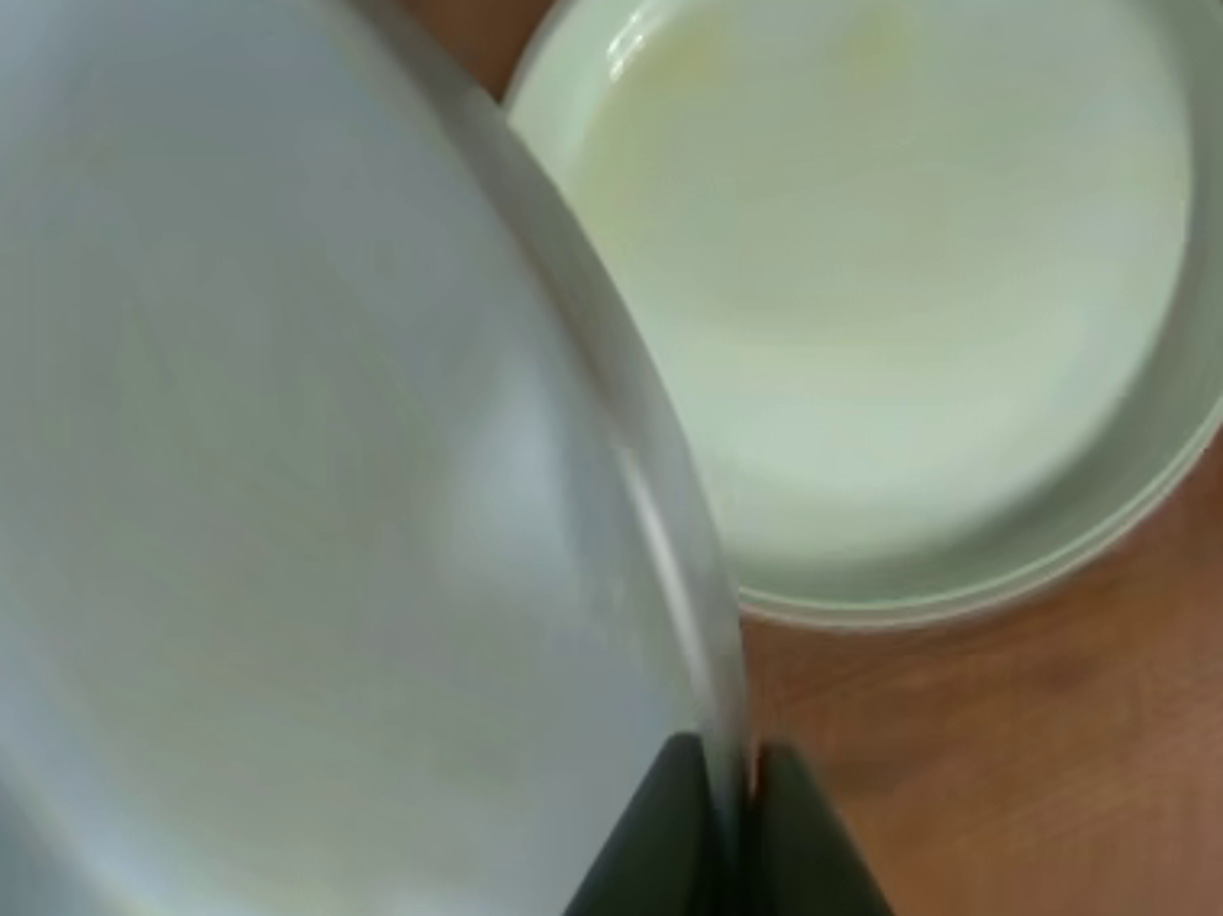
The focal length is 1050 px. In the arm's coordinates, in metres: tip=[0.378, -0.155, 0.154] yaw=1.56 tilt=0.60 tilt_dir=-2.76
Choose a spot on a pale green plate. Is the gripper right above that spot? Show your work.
Pale green plate: at (918, 249)
Spot straight below the gripper: (907, 633)
Error right in the picture ≈ 0.005 m
Error up in the picture ≈ 0.091 m
Picture right, in the arm's axes = (cos(yaw), sin(yaw)) = (cos(1.56), sin(1.56)) = (0.011, 1.000)
Picture up, in the arm's axes = (-sin(yaw), cos(yaw)) = (-1.000, 0.011)
Move = error right × picture right + error up × picture up = 0.005 × (0.011, 1.000) + 0.091 × (-1.000, 0.011) = (-0.091, 0.006) m
Goal = tip + move = (0.378, -0.155) + (-0.091, 0.006) = (0.287, -0.149) m
Distance to move = √((-0.091)² + 0.006²) = 0.091 m
Lined up (within 0.02 m)? 0.091 ≥ 0.02, so no
